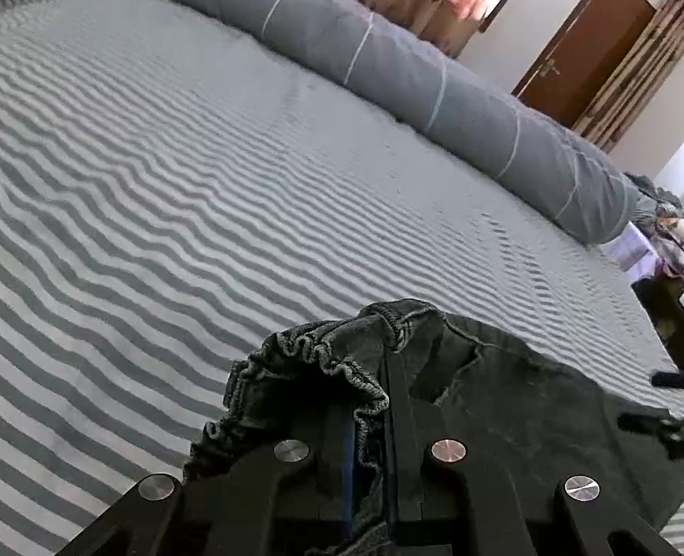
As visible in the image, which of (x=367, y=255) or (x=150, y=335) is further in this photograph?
(x=367, y=255)

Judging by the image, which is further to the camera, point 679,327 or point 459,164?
point 679,327

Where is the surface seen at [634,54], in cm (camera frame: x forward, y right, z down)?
(253.0, 230.7, -174.0)

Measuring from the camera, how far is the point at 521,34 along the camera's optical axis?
2652mm

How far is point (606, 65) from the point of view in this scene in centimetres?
268.7

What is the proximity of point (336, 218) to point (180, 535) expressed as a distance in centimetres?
37.3

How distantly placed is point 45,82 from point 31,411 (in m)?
0.31

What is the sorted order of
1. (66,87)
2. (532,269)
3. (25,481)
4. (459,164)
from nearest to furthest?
(25,481)
(66,87)
(532,269)
(459,164)

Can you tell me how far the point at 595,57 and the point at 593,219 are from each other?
107.53 inches

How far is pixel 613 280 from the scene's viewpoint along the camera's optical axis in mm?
946

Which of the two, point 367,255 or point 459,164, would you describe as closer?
point 367,255

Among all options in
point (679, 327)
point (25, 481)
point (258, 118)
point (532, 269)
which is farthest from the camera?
point (679, 327)

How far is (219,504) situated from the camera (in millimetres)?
63

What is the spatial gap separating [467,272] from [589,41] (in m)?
3.27

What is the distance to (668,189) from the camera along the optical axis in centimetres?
229.8

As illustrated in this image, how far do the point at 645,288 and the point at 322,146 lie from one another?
1.87 m

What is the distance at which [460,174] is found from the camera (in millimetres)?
765

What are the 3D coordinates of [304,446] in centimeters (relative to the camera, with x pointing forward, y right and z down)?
(7.9, -0.7, 3.2)

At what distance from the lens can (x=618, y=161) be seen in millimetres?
2808

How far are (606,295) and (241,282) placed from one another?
81.0 cm

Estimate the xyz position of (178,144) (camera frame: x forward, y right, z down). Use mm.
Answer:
(361, -149, -118)

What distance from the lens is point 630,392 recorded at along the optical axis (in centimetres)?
53.4

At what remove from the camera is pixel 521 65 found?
9.194 ft
